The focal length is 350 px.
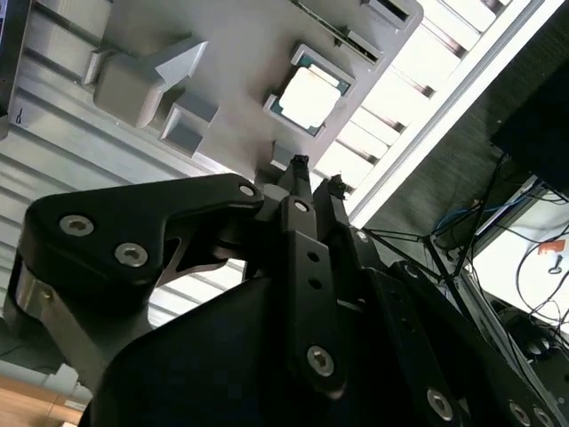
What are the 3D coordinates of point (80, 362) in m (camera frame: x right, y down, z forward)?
(-0.038, 0.028, 0.065)

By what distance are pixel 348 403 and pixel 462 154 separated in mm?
1360

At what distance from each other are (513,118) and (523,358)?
755 mm

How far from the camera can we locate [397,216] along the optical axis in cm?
140.1

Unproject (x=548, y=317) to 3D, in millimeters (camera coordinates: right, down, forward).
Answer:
(1153, 457, 1516)

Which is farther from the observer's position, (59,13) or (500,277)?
(500,277)

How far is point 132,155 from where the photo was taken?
35.5cm

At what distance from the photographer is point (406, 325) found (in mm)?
85

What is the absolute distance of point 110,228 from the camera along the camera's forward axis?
74 mm

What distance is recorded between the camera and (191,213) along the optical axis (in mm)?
91

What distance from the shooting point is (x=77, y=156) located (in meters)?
0.357

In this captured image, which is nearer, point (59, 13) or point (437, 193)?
point (59, 13)

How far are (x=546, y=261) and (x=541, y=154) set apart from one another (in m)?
0.560

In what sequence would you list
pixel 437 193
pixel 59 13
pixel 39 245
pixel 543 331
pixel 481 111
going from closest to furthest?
pixel 39 245 < pixel 59 13 < pixel 481 111 < pixel 437 193 < pixel 543 331

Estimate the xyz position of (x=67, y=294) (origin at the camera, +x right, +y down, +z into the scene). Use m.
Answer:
(-0.043, 0.016, 0.069)

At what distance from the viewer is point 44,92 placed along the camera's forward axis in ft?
1.063

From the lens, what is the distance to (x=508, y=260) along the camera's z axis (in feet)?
4.398

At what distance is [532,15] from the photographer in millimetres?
283

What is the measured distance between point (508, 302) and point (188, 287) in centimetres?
151.1

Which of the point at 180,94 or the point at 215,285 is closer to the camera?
the point at 180,94

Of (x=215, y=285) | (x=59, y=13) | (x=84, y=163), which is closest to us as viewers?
(x=59, y=13)

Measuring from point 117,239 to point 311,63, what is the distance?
0.850ft

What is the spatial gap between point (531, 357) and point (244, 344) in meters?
2.187
